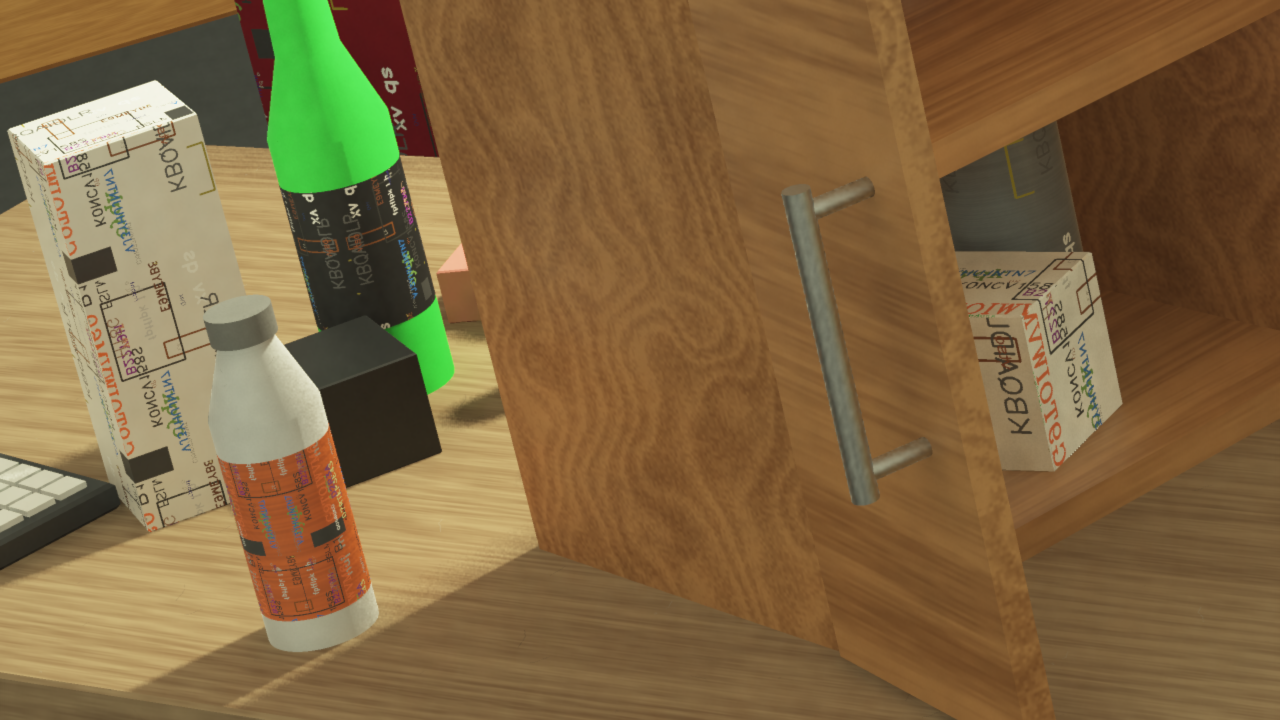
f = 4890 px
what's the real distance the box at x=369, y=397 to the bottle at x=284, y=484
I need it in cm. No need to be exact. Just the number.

19

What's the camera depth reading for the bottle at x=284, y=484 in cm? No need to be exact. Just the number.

210

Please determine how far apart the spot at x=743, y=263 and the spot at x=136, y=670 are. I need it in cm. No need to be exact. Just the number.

38

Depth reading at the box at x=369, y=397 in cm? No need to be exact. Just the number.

229

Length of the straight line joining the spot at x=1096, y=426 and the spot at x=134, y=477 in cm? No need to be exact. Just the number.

47

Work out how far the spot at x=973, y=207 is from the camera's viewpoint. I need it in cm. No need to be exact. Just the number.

214

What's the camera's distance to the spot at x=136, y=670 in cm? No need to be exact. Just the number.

215

